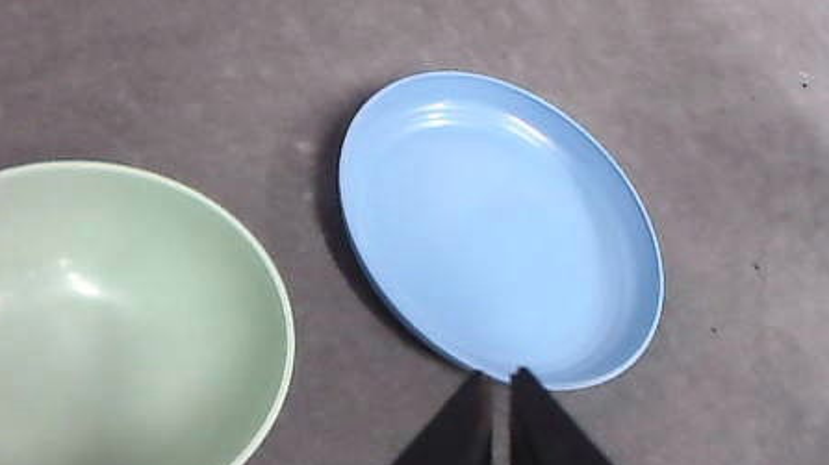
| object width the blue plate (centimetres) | 19.7 |
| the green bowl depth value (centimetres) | 33.7 |
